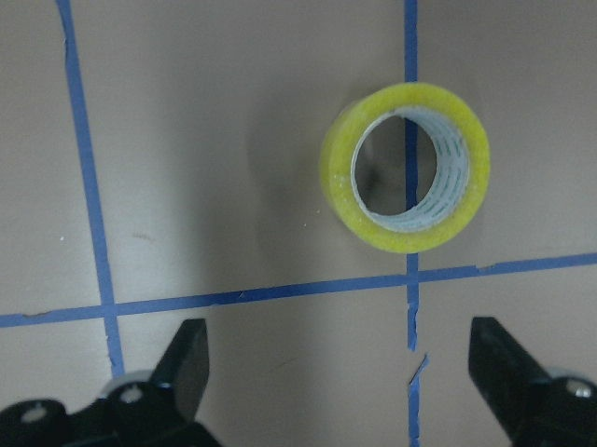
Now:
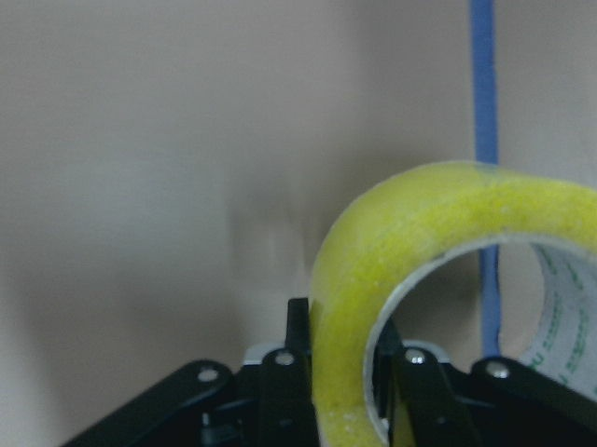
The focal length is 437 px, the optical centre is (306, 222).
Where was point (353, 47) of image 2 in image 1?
[323, 14]
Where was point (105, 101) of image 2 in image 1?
[180, 38]
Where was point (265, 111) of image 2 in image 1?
[271, 49]
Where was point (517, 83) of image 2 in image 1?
[421, 39]
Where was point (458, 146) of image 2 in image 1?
[386, 76]
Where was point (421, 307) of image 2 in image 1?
[363, 178]
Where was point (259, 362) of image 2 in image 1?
on the gripper
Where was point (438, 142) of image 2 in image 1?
[374, 73]
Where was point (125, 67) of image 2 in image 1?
[193, 20]
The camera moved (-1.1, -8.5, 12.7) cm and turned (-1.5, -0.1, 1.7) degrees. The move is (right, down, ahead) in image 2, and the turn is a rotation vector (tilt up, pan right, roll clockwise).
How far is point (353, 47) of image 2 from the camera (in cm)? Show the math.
Match in image 1: (323, 14)
Lens distortion: small
With the camera's turn undone = (323, 14) rotated by (1.5, 0.1, -1.7) degrees = (318, -1)
Disparity in y = -1 - 47 = -48 px
Pixels from centre = -1 - 222 = -223 px
Depth = (focal length * move down - pixels from centre * move ahead) / disparity = (437 * (-8.5) - (-223) * 12.7) / (-48) = (-3714.5 - (-2832.1)) / (-48) = -882.4 / (-48) = 18.4 cm
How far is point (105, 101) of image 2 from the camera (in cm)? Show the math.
Match in image 1: (180, 38)
Lens distortion: small
With the camera's turn undone = (180, 38) rotated by (1.5, 0.1, -1.7) degrees = (174, 28)
Disparity in y = 28 - 101 = -73 px
Pixels from centre = 28 - 222 = -194 px
Depth = (focal length * move down - pixels from centre * move ahead) / disparity = (437 * (-8.5) - (-194) * 12.7) / (-73) = (-3714.5 - (-2463.8)) / (-73) = -1250.7 / (-73) = 17.1 cm
